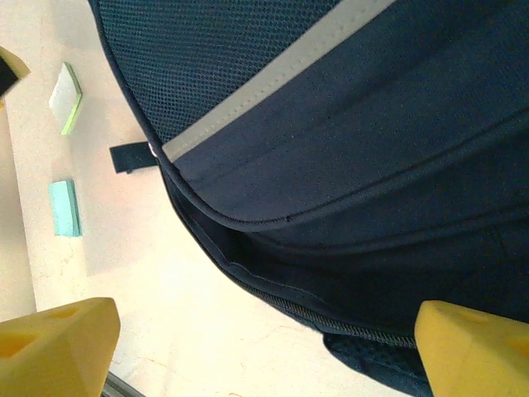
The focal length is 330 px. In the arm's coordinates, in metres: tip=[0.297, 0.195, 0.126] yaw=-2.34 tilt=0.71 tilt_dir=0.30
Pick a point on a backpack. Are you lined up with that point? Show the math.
Backpack: pixel (331, 165)
Where the gripper would land if lowered straight down: (357, 256)
Offset right in the picture ≈ 0.002 m
Offset up in the picture ≈ 0.042 m
Picture right, in the arm's axes = (cos(yaw), sin(yaw)) = (cos(-2.34), sin(-2.34)) = (-0.696, -0.718)
Picture up, in the arm's axes = (-sin(yaw), cos(yaw)) = (0.718, -0.696)
Move = offset right · picture right + offset up · picture up = 0.002 · (-0.696, -0.718) + 0.042 · (0.718, -0.696) = (0.029, -0.031) m
Goal = tip + move = (0.297, 0.195) + (0.029, -0.031) = (0.326, 0.164) m
Length of the move = √(0.029² + (-0.031)²) = 0.042 m
Lined up (within 0.02 m)? 0.042 ≥ 0.02, so no
